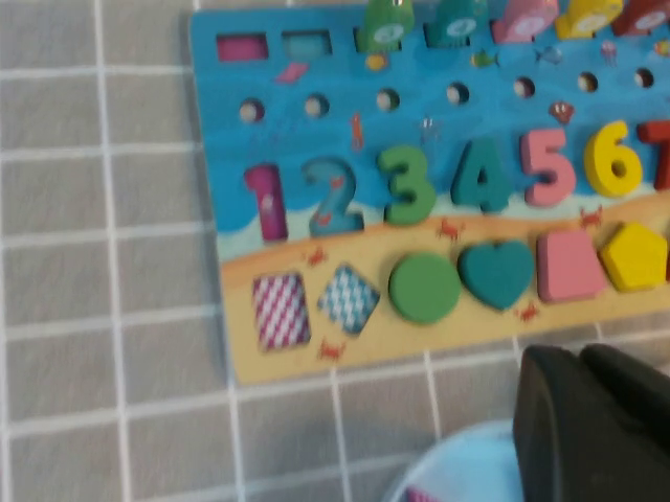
Tell me whether the green circle is left or right of the board located at (304,136) in the image.
right
is the board located at (304,136) left or right of the teal heart in this picture?
left
For reaching the green circle, does the board located at (304,136) go up or down in the picture?
down
